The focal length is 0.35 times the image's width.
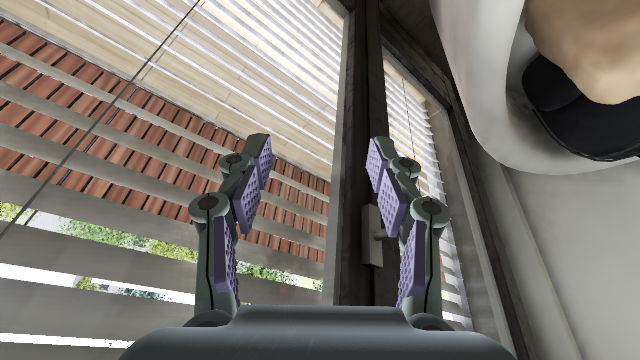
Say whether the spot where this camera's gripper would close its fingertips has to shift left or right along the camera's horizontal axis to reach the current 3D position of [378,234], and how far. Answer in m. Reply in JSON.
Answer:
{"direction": "right", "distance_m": 0.089}

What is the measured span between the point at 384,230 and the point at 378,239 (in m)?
0.019

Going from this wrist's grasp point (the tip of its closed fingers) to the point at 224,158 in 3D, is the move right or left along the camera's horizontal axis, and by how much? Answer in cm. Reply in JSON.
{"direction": "left", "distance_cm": 4.8}

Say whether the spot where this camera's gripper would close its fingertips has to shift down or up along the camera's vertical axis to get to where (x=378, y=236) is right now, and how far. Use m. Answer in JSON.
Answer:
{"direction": "down", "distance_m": 0.095}

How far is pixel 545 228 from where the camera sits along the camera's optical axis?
32.35 inches

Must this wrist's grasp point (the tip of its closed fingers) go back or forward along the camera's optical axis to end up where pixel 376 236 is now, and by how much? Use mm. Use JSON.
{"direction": "forward", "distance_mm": 228}

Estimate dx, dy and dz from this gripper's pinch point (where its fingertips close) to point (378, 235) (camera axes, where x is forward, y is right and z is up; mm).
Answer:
(225, 89, -93)

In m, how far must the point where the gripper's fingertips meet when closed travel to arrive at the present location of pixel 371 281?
0.273

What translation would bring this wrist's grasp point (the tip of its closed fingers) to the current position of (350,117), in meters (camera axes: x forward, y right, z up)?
(0.379, 0.066, 0.126)

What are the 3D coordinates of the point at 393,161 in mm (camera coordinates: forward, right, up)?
(122, 37, 9)

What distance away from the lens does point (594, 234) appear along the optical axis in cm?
72.6

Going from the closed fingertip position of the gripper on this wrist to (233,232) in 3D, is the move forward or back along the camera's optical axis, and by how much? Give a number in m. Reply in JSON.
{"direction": "back", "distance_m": 0.038}

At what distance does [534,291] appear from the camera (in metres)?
0.729

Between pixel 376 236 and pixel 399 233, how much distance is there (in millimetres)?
39

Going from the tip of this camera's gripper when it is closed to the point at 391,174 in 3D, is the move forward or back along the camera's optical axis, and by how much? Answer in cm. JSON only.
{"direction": "back", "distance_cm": 2.6}

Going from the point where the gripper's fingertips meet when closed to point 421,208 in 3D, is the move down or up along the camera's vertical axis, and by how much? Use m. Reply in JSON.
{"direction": "down", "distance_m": 0.020}

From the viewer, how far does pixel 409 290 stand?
7.3 centimetres

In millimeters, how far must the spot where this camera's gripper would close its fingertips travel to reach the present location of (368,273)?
279

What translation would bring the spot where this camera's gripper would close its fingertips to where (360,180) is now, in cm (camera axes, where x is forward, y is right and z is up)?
(30.1, 7.4, -1.0)
